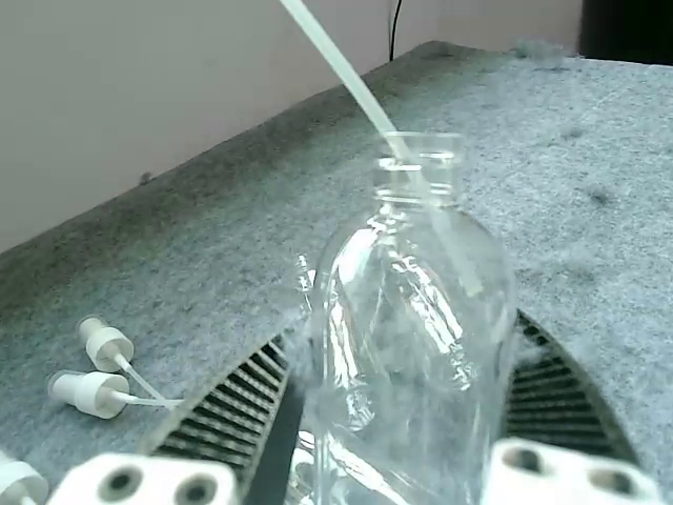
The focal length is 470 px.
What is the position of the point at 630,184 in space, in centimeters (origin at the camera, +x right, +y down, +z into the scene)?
(21.9, -5.0, 35.5)

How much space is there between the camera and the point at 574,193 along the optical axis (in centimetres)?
35.6

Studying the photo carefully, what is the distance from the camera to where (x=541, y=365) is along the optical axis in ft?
0.326

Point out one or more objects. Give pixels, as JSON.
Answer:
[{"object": "bottle", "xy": [409, 348]}, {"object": "thin white tube", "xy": [348, 73]}]

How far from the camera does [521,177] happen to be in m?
0.387

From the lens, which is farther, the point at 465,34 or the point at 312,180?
the point at 465,34

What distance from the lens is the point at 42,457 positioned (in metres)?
0.246

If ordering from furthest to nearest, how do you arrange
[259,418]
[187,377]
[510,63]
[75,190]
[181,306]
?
[510,63] → [75,190] → [181,306] → [187,377] → [259,418]

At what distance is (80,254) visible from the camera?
396 millimetres

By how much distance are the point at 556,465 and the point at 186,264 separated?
0.326 metres

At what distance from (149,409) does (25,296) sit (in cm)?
17.7

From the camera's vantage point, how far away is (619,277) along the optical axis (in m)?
0.285

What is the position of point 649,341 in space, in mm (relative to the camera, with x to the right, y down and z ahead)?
(162, 46, 246)

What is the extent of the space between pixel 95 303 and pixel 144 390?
10.4cm

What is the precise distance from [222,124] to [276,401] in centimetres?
47.2

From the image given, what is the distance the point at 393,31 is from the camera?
2.189ft

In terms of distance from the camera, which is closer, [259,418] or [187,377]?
[259,418]

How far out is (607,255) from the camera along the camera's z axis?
30.1 centimetres
